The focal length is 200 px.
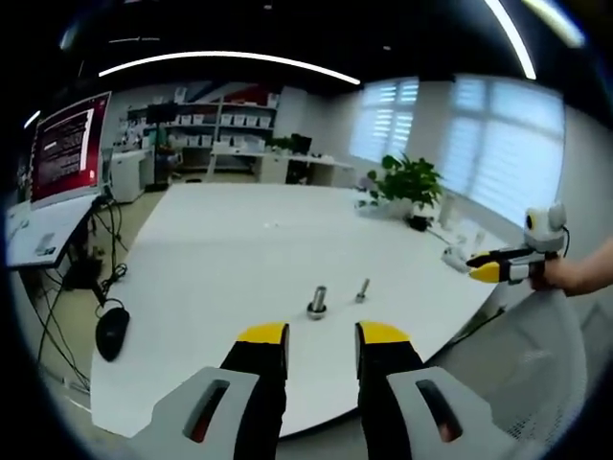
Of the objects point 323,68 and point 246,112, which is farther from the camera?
point 246,112

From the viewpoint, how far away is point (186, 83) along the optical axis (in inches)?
133.70

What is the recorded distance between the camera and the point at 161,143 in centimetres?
266.6

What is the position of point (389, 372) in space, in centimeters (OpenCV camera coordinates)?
(2.6, 5.1, 6.0)

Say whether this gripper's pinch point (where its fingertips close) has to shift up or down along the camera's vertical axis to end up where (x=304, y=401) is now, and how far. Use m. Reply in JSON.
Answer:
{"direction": "down", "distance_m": 0.179}

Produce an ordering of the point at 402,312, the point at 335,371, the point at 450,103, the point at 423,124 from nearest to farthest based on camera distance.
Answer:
1. the point at 335,371
2. the point at 402,312
3. the point at 450,103
4. the point at 423,124

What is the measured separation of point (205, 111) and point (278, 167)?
11.118ft

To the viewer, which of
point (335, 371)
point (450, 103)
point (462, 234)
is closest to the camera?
point (335, 371)

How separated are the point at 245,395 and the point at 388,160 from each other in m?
1.107

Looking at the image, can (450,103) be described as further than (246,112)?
No

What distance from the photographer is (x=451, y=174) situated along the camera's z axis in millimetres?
2234

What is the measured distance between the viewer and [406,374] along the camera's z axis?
0.183 feet

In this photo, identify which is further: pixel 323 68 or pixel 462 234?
pixel 323 68

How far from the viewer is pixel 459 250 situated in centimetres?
68.7

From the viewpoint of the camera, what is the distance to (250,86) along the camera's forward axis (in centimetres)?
419.1

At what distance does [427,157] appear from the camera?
254.4cm

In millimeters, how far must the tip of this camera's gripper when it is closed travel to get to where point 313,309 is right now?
247

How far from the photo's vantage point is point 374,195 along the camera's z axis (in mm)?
996

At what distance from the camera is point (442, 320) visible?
392 millimetres

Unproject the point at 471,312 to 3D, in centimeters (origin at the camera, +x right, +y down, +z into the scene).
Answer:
(42.6, 22.2, 42.2)

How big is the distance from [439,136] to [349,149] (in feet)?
7.437

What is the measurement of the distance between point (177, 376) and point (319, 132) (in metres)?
6.064

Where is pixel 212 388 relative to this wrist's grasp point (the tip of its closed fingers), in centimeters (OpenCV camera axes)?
(-3.5, 0.4, -7.6)

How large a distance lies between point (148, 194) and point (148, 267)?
12.160ft

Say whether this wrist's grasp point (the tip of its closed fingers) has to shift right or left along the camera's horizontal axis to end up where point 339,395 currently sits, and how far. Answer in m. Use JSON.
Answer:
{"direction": "right", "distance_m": 0.030}

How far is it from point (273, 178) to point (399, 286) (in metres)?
2.897

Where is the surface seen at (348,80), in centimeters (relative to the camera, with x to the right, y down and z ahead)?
(66.4, -367.9, 380.2)
